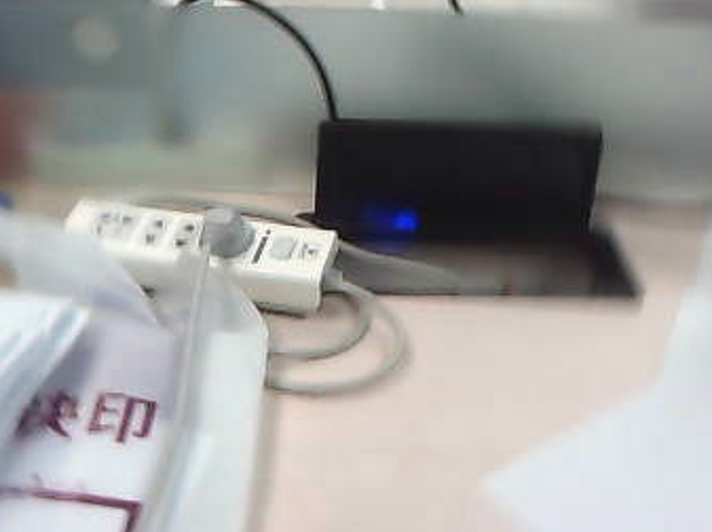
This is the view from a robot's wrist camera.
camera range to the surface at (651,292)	0.740 metres
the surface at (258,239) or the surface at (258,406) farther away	the surface at (258,239)
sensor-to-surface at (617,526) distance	0.546 metres
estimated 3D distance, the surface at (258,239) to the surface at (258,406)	0.158 metres
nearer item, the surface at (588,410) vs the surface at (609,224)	the surface at (588,410)
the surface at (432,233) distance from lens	0.795 metres
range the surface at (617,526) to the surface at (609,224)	0.339 metres
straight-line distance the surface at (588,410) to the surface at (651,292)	0.156 metres
